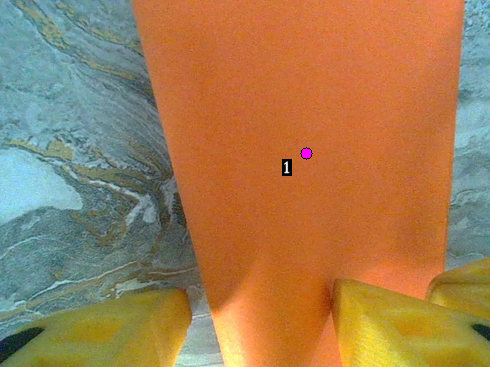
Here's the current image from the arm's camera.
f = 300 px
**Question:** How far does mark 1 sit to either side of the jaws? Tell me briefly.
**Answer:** 1.5 centimeters right.

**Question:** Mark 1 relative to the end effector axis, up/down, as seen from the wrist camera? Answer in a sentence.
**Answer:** I'd say 4.3 centimeters up.

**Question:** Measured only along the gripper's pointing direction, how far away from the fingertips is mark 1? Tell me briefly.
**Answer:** Mark 1: 1.0 centimeters.

